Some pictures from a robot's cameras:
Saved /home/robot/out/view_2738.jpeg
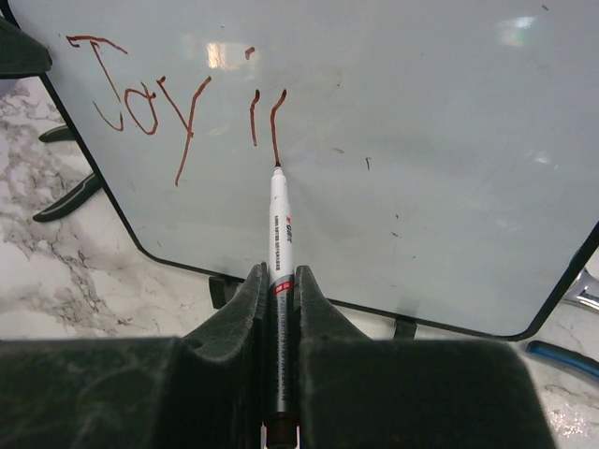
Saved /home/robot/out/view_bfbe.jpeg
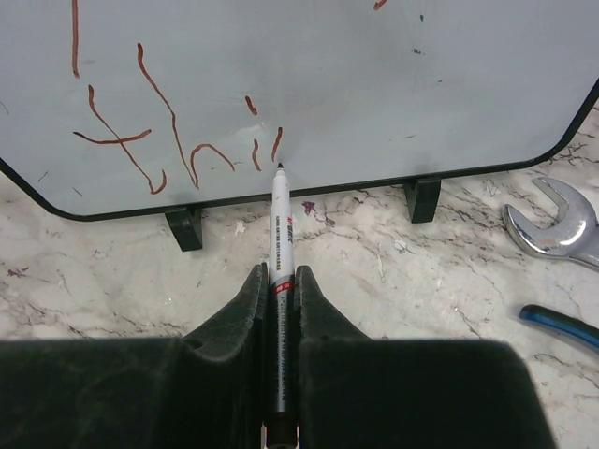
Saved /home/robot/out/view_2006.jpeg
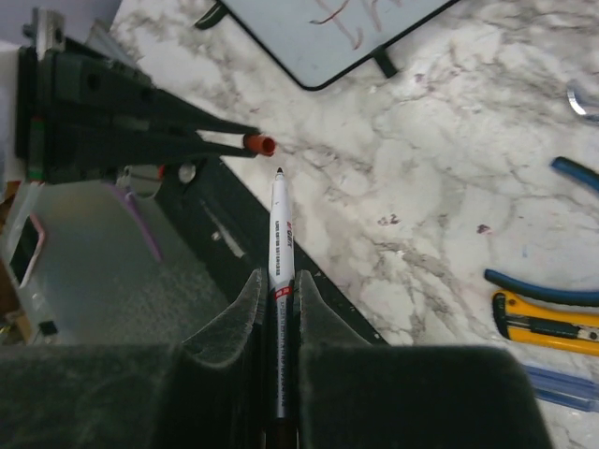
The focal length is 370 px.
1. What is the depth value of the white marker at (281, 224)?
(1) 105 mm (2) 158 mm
2
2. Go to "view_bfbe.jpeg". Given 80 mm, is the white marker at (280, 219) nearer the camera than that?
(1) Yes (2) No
2
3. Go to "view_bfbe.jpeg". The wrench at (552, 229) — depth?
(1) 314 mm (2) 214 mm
2
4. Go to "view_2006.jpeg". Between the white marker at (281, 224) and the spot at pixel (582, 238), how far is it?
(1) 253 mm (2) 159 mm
1
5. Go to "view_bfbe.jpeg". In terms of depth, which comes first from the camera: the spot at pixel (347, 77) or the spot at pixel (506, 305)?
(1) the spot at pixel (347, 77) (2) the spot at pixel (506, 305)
1
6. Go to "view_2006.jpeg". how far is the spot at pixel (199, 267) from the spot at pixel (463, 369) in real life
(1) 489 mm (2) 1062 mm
1
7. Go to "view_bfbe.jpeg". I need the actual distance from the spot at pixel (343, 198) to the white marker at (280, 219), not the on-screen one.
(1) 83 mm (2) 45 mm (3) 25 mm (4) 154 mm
1
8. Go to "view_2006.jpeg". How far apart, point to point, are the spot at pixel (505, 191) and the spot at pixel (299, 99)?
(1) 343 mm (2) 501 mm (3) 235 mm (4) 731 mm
3
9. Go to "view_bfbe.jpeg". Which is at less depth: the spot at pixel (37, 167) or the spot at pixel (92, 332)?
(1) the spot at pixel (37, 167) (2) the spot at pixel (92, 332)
1
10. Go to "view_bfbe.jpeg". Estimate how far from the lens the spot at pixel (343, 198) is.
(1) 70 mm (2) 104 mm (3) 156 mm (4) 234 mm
4
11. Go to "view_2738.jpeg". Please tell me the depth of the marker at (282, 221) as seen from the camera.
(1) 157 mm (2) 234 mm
1
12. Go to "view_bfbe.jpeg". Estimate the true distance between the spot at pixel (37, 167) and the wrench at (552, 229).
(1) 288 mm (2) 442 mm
1
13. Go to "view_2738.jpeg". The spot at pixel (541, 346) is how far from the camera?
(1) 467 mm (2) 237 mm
2
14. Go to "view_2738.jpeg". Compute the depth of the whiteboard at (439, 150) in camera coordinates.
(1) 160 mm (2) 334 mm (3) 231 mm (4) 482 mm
1
